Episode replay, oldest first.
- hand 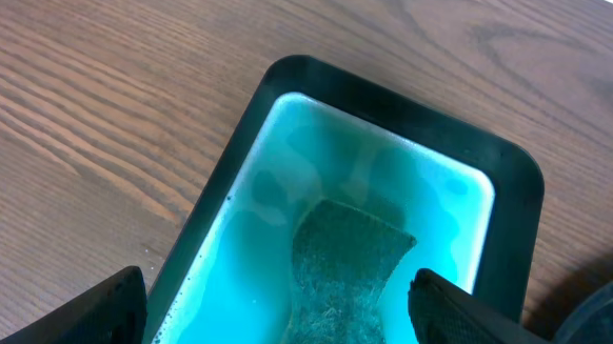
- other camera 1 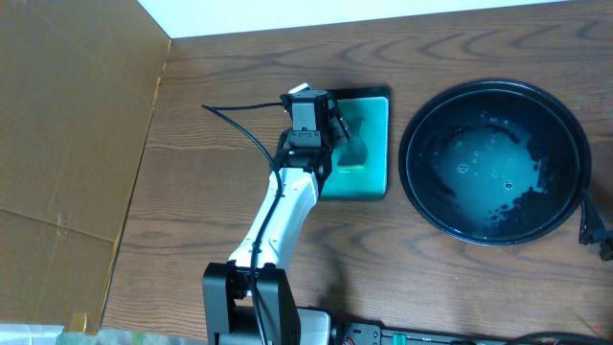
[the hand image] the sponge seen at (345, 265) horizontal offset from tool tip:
3.8 centimeters to the right.
